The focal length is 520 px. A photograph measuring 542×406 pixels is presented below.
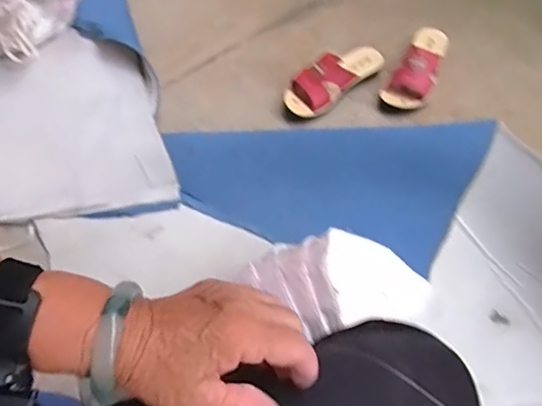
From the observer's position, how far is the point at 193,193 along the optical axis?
2.957 ft

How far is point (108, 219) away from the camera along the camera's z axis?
88.5 cm

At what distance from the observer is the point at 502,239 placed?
832mm

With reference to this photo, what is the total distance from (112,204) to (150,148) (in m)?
0.116

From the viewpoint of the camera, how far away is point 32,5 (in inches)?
40.08

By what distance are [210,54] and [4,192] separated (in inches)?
19.20

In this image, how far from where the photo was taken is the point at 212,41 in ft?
3.626

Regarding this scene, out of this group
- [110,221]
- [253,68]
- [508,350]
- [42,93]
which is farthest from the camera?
[253,68]

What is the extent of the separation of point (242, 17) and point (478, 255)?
70.0 cm

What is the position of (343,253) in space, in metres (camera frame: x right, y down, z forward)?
(0.095, 0.066, 0.696)

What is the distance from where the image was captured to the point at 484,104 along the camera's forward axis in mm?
1048

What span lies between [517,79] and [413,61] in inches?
9.40

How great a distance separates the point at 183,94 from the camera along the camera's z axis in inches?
40.77

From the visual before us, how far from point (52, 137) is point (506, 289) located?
805 mm

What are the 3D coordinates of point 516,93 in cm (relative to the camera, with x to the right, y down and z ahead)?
(48.9, -21.9, 105.6)

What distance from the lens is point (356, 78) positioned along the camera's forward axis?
1.026m

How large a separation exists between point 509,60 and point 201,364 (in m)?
1.053

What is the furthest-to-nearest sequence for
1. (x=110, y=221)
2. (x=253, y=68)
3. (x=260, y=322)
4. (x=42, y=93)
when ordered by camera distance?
(x=253, y=68) > (x=42, y=93) > (x=110, y=221) > (x=260, y=322)

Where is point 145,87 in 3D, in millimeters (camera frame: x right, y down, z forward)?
(-238, -221, 985)

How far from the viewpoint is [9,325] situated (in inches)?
10.18

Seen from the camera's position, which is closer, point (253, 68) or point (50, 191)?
point (50, 191)
